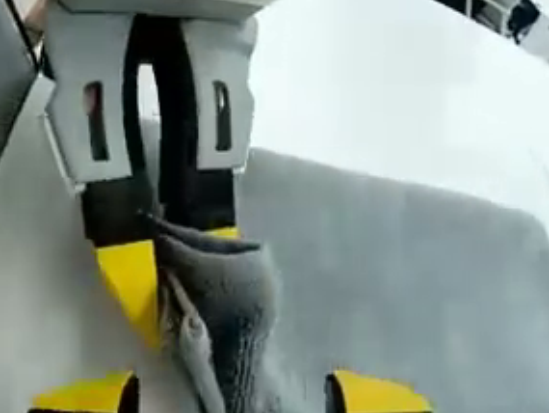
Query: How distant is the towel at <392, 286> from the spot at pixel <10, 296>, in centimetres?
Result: Straight line: 20.9 cm.
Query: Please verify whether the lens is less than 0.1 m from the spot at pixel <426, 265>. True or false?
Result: False
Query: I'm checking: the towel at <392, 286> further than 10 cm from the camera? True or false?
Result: True
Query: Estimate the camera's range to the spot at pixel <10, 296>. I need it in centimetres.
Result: About 15.7 cm.
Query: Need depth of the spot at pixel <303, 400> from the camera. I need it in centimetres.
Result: Around 17.7 cm.
